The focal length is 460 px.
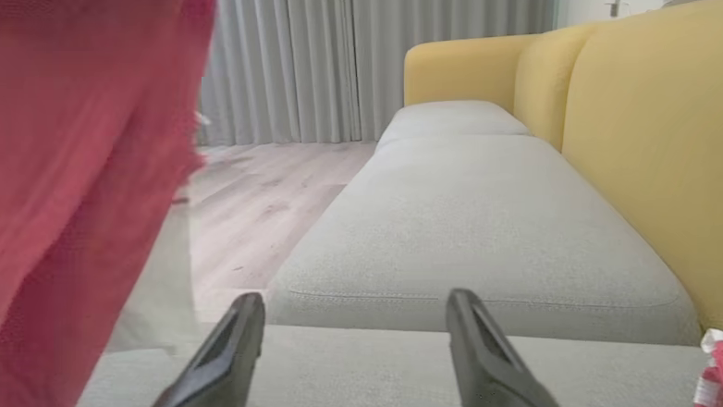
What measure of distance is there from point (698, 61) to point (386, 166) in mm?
626

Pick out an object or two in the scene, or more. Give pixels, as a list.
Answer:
- hanging garment (35, 140)

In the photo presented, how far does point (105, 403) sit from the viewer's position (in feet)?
1.060

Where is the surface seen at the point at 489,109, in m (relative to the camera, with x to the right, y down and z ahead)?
(0.576, -0.415, 2.146)

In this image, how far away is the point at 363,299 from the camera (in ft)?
1.881

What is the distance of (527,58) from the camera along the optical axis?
2213 millimetres

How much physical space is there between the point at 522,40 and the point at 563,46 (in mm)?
1189

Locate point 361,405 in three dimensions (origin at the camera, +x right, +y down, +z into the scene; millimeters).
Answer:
(0, 143, 307)

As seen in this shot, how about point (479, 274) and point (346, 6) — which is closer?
point (479, 274)

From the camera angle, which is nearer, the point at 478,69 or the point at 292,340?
the point at 292,340

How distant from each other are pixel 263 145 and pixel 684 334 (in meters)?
3.582

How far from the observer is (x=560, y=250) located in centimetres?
61.0

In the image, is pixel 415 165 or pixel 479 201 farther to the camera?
pixel 415 165

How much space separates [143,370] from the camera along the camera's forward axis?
0.365m

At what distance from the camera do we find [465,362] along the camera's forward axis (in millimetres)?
87

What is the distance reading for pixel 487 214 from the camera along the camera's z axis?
0.735 metres

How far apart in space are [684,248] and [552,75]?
1.077 meters

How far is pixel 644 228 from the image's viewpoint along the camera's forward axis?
0.778m
